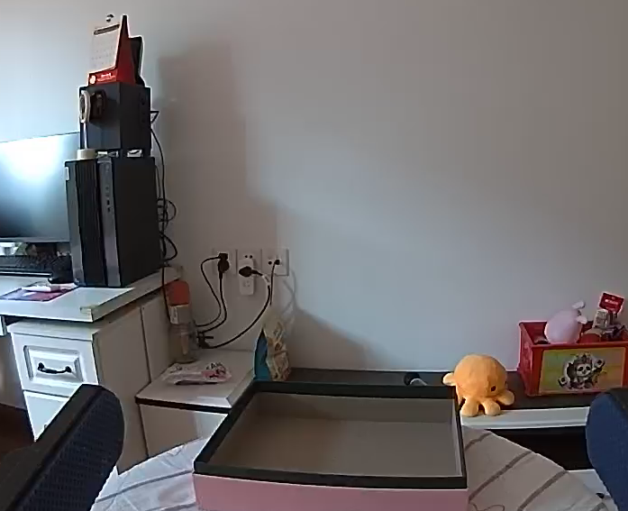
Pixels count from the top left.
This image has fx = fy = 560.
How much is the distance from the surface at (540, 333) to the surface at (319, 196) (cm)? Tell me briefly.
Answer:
81 cm or so.
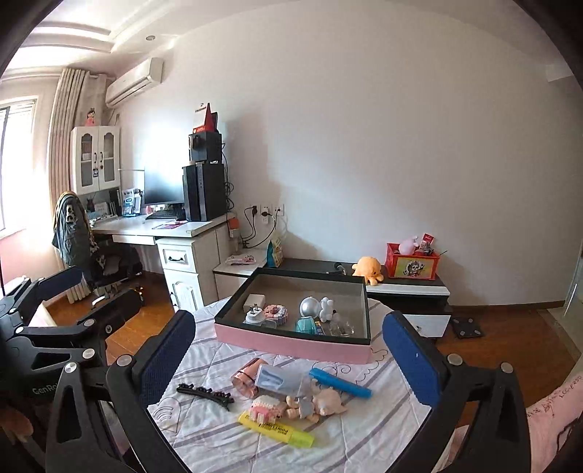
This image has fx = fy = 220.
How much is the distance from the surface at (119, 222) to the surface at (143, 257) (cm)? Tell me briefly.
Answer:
65 cm or so.
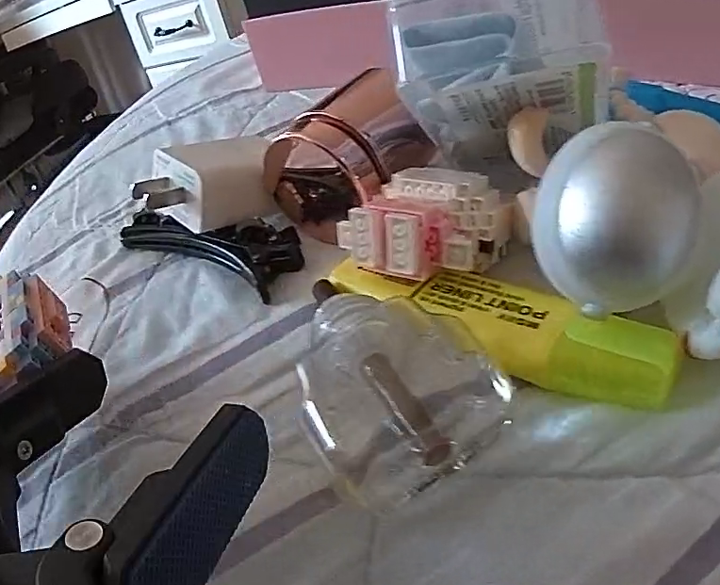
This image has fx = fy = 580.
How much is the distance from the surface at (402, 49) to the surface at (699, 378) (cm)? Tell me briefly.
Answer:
12 cm or so.
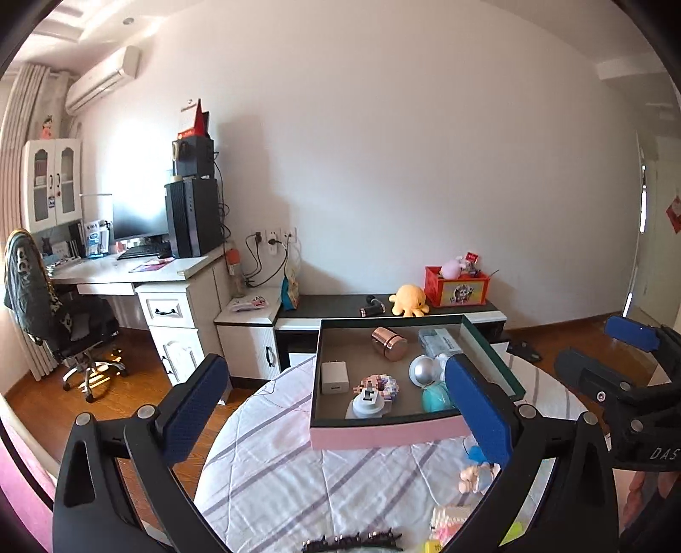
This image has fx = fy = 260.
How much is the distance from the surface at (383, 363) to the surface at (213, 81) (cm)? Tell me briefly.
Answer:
170 cm or so.
